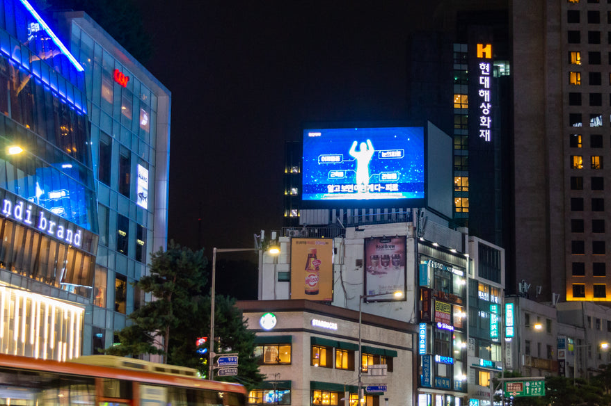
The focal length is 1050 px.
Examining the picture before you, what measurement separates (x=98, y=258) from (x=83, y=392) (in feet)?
156

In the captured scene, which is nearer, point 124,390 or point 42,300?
point 124,390

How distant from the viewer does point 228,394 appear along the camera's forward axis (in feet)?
94.0

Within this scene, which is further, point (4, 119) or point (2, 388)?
point (4, 119)

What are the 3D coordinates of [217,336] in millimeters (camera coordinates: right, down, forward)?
(-4594, 6992, 55801)

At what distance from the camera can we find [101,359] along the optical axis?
2430 centimetres

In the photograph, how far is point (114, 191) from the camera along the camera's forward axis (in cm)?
7298

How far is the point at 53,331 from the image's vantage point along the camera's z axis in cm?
5698

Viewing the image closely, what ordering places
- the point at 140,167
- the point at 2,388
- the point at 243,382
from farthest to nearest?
the point at 140,167 → the point at 243,382 → the point at 2,388

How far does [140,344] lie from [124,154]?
24.0 metres

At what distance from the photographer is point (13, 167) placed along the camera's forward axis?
54.0m

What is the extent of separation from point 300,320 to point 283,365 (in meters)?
3.48

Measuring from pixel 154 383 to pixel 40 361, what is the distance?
4245 mm

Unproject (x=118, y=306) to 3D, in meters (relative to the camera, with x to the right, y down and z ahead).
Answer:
(-12.69, 7.04, 73.01)

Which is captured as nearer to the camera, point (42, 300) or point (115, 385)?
point (115, 385)

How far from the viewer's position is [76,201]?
6231 cm

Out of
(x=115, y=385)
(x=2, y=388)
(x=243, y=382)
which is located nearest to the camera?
(x=2, y=388)

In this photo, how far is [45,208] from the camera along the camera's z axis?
57.2 meters

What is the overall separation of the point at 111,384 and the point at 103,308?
4716cm

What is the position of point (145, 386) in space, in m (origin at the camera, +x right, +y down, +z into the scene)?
(-3.67, 4.23, 24.59)

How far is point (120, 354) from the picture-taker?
55.2m

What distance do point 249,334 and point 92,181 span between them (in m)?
15.3

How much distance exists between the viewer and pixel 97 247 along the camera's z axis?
6762 centimetres
